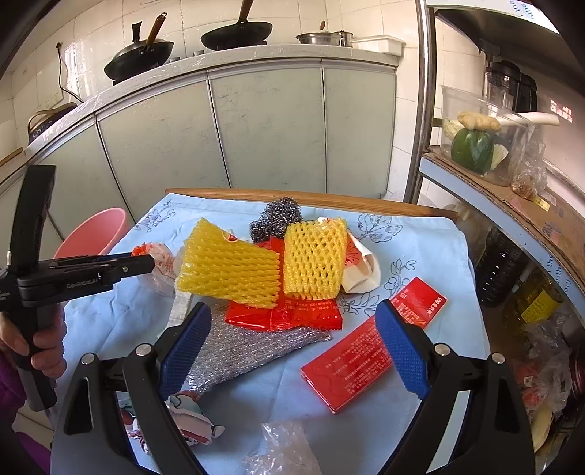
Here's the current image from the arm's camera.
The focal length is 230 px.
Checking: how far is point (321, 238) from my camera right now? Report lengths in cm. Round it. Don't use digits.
Twenty centimetres
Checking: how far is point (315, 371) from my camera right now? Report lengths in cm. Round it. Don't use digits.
Fourteen centimetres
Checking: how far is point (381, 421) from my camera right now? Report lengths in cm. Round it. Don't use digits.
Twelve centimetres
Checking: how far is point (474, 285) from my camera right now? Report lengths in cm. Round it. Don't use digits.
Eighteen centimetres
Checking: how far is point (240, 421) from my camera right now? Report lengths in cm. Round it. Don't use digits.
Thirteen centimetres
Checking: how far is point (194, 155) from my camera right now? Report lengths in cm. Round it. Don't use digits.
Sixty-seven centimetres
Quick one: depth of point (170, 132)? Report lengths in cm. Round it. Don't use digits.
Fifty-eight centimetres
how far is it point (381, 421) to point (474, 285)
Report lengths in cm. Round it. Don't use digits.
Seventeen centimetres
